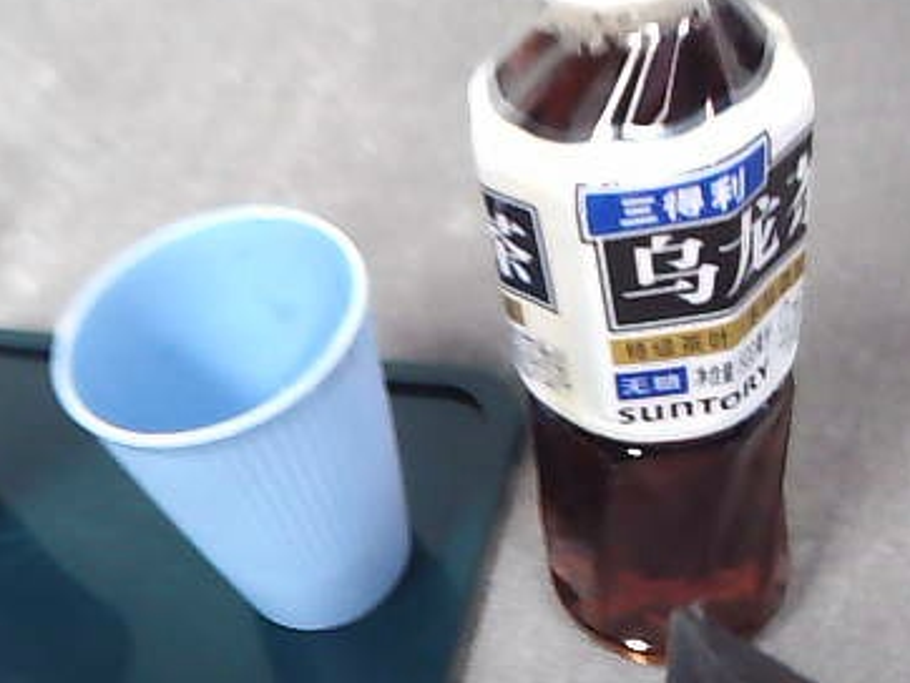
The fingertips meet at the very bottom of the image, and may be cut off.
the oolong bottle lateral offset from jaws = right 56 mm
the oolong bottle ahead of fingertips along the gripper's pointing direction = 88 mm
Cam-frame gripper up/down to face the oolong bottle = up
